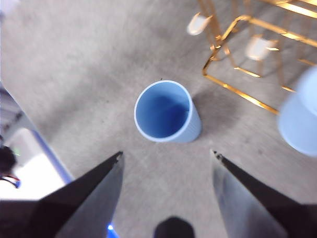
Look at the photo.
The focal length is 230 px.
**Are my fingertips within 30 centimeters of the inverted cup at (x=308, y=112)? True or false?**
true

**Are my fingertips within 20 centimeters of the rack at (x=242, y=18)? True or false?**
false

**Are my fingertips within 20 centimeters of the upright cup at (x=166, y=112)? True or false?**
false

